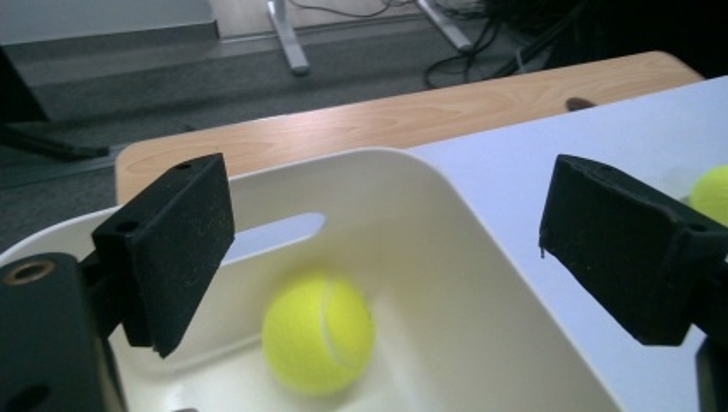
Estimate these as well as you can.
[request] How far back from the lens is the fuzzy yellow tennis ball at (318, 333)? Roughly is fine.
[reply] Approximately 0.22 m.
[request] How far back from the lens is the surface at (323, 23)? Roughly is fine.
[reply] Approximately 1.75 m.
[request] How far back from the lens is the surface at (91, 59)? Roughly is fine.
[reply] Approximately 1.42 m.
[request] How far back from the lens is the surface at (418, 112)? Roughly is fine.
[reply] Approximately 0.45 m.
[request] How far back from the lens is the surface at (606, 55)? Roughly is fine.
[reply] Approximately 1.41 m.
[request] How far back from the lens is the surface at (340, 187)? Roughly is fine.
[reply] Approximately 0.18 m.
